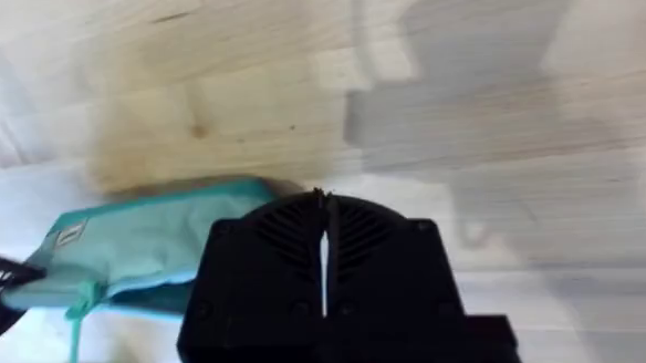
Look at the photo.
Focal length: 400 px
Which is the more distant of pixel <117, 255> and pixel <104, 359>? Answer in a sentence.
Checking pixel <117, 255> against pixel <104, 359>, the farther from the camera turns out to be pixel <104, 359>.

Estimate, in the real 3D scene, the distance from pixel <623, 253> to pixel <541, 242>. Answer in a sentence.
As the crow flies, pixel <623, 253> to pixel <541, 242> is 2.0in.

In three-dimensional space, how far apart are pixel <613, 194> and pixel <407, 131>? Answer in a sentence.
A straight line from pixel <613, 194> to pixel <407, 131> would be 5.3in long.

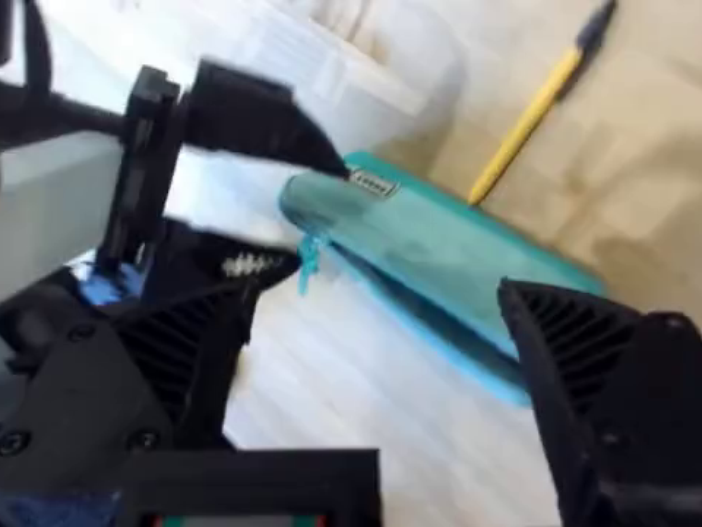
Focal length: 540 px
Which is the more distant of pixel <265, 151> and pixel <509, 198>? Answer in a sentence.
Checking pixel <265, 151> against pixel <509, 198>, the farther from the camera turns out to be pixel <509, 198>.

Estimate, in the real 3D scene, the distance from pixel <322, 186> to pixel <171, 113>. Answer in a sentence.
As the crow flies, pixel <322, 186> to pixel <171, 113> is 5.0in.

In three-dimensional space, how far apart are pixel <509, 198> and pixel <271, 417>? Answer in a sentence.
A straight line from pixel <509, 198> to pixel <271, 417> would be 11.7in long.

